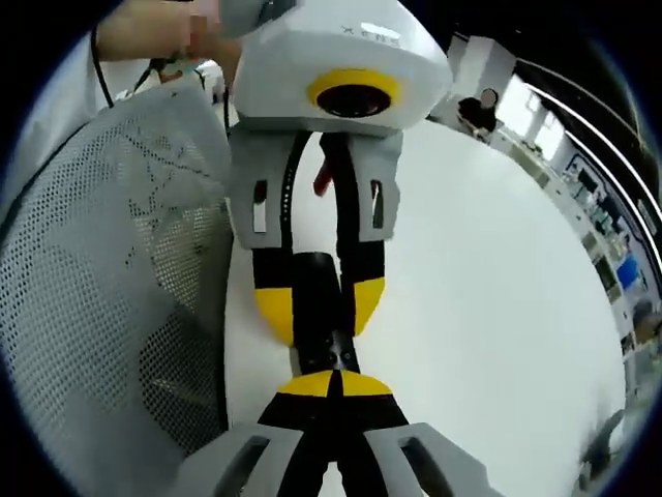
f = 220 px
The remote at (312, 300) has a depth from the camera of 15.0 centimetres.
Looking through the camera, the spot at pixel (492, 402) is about 12.5 centimetres away.
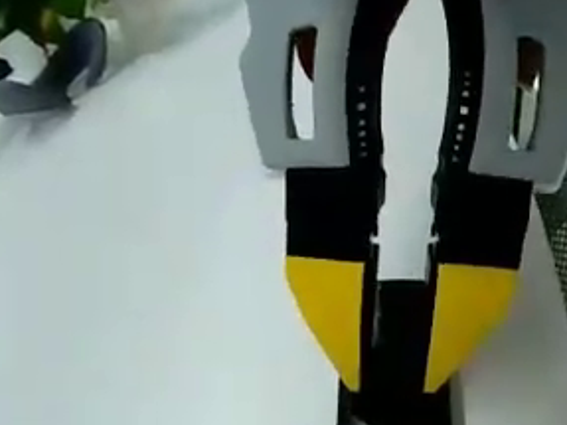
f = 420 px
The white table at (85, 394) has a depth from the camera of 16.4 centimetres.
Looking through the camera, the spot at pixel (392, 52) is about 34.8 centimetres away.
